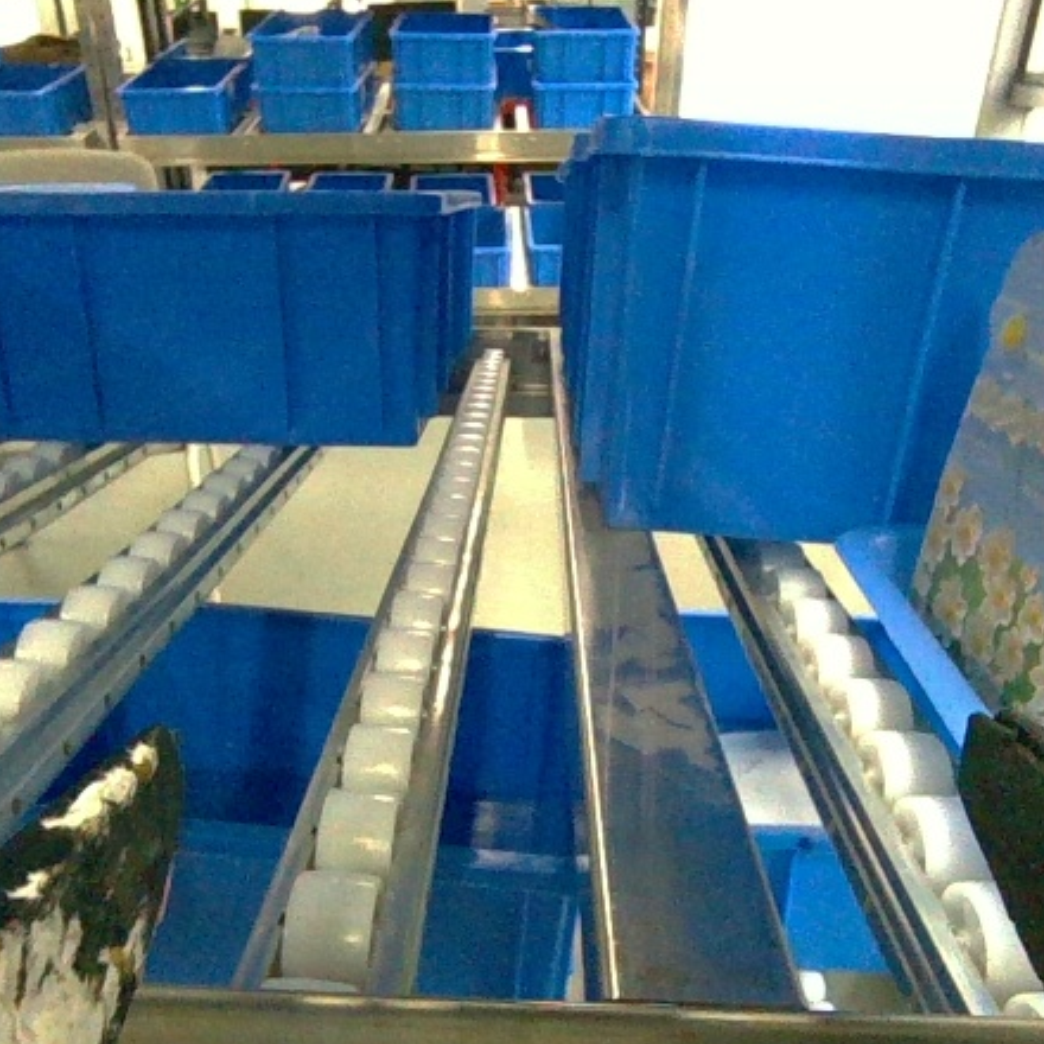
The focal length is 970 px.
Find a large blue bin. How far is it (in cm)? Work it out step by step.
Position in the image: (779, 293)
Edges: (880, 523), (905, 137)
Size in pixels = √((905 - 880)² + (523 - 137)²) = 387 px
Real size ≈ 16.1 cm
Distance = focal length × real size / size in pixels = 970 × 16.1 / 387 = 40.4 cm
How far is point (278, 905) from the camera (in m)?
0.251
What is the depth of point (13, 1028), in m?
0.071
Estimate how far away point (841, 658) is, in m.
0.374
